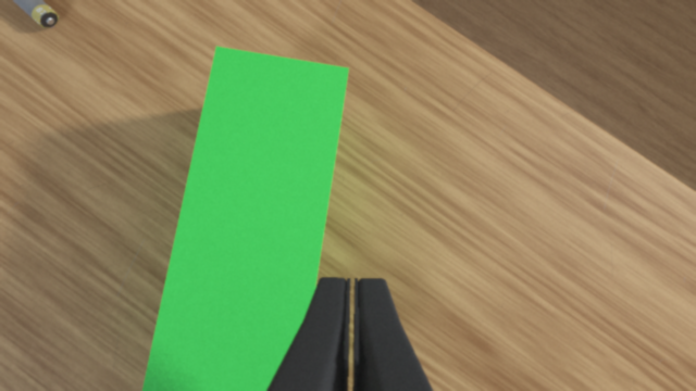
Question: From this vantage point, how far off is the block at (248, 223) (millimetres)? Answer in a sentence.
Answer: The distance from the camera to the block at (248, 223) is 157 millimetres.

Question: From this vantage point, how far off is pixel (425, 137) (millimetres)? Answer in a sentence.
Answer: The distance from the camera to pixel (425, 137) is 229 millimetres.

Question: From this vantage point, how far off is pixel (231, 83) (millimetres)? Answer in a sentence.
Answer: The distance from the camera to pixel (231, 83) is 166 millimetres.

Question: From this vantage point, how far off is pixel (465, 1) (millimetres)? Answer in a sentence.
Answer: The distance from the camera to pixel (465, 1) is 1237 millimetres.

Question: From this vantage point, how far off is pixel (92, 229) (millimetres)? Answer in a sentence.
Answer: The distance from the camera to pixel (92, 229) is 210 millimetres.

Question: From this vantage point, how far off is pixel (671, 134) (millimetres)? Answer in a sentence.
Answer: The distance from the camera to pixel (671, 134) is 1210 millimetres.

